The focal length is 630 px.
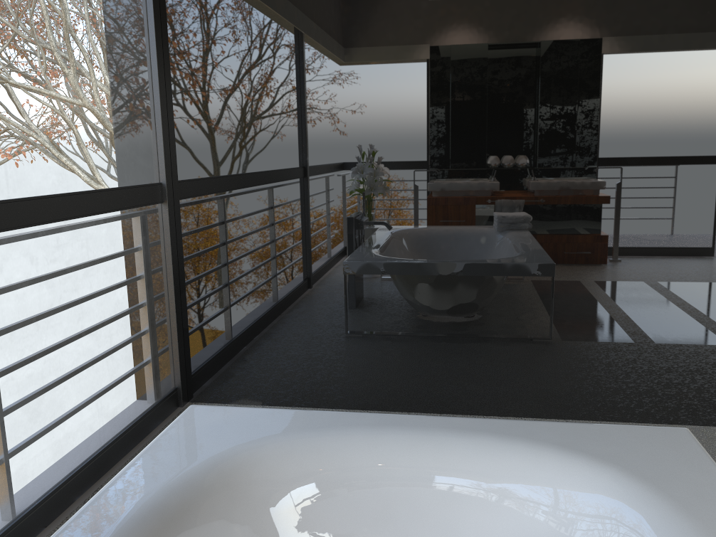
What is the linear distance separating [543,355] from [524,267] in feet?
1.33

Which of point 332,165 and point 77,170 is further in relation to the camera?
point 77,170

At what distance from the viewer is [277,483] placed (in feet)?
4.93

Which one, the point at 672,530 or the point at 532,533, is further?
the point at 532,533

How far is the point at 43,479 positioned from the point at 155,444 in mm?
3806

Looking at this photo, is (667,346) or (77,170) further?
(77,170)

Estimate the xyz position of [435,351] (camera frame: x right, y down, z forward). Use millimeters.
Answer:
(354, 378, 2872)

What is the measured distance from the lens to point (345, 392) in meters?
2.98

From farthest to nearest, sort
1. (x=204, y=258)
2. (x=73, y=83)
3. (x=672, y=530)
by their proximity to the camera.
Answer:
(x=73, y=83)
(x=204, y=258)
(x=672, y=530)

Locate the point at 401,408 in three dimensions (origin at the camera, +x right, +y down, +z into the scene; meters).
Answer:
(0.20, 0.65, 2.95)

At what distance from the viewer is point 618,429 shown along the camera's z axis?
62.3 inches

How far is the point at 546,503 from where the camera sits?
4.65 ft

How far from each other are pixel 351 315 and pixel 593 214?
3.75 ft

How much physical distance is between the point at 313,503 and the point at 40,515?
1105 millimetres

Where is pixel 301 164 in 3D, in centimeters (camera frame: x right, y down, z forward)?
(-25, -46, 281)

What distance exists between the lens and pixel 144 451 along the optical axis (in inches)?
60.0

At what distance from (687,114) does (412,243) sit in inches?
48.2

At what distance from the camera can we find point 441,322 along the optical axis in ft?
9.32

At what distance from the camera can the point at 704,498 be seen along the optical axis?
1270mm

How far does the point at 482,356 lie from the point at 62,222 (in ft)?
8.13

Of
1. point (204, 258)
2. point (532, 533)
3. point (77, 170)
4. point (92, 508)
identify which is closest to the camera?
point (92, 508)

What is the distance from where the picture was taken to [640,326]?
8.88ft

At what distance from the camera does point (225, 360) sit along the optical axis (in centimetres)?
305
